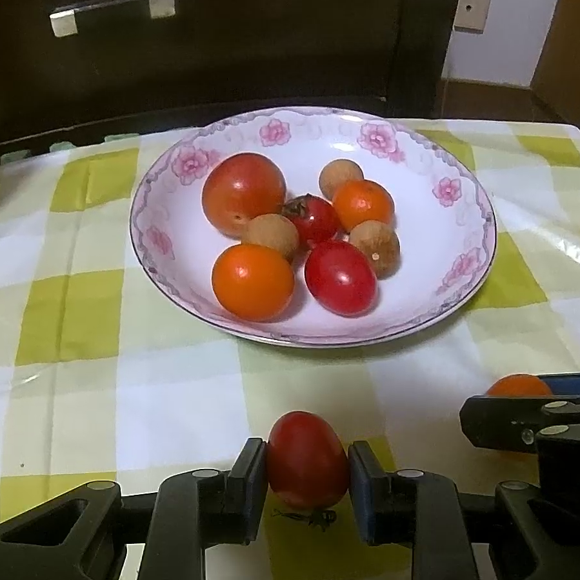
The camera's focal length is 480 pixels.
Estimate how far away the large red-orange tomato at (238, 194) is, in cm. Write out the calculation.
Real size: about 4.3 cm
Edges: (207, 218), (277, 167)
Size in pixels = sqrt((277 - 207)^2 + (218 - 167)^2) = 87 px
Depth = focal length * real size / size in pixels = 480 * 4.3 / 87 = 23.7 cm
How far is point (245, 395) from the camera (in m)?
0.207
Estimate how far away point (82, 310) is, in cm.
22.7
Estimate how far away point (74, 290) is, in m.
0.234
